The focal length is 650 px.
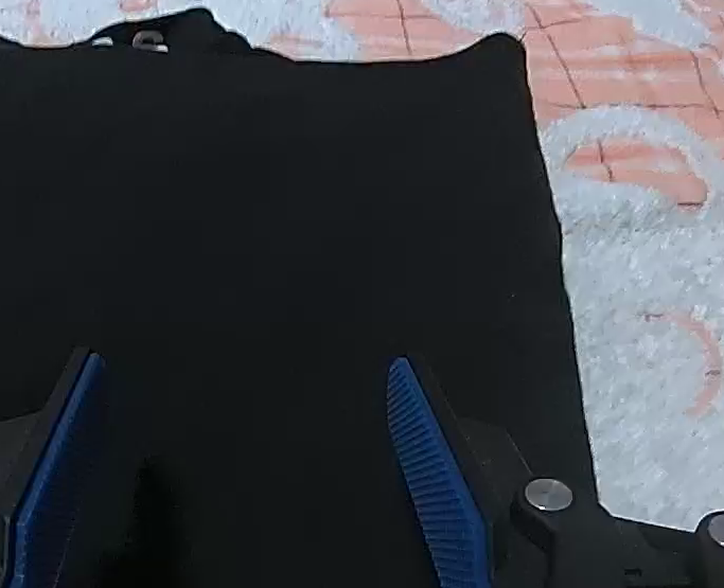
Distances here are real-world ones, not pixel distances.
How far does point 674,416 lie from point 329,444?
0.106 metres

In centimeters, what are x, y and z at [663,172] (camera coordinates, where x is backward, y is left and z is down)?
(-25.3, -13.0, -4.7)

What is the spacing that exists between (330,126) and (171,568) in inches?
6.02

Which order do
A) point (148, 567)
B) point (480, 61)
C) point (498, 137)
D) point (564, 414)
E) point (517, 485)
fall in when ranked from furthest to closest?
point (480, 61), point (498, 137), point (564, 414), point (148, 567), point (517, 485)

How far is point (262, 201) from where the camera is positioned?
0.198 meters

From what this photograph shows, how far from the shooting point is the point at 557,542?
0.245 ft

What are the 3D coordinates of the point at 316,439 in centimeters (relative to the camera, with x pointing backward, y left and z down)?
(-15.5, 1.0, 3.5)

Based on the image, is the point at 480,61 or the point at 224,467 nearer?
the point at 224,467

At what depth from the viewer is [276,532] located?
141 mm

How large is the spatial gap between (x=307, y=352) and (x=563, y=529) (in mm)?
102

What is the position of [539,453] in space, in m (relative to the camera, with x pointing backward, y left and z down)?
(-0.152, -0.044, 0.040)

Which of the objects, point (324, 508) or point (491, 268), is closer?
point (324, 508)

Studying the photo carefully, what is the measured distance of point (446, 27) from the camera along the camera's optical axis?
0.323 meters

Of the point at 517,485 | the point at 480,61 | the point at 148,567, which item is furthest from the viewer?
the point at 480,61

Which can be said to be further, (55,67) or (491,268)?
(55,67)

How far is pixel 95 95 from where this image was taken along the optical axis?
8.92 inches

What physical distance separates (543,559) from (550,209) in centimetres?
14.7

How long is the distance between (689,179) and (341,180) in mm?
156

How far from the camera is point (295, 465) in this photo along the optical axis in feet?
0.494

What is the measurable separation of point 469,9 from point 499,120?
0.150 metres

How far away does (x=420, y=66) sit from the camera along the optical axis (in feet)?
0.813

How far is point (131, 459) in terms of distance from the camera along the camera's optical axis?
148 millimetres

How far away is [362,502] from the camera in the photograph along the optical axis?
146 mm
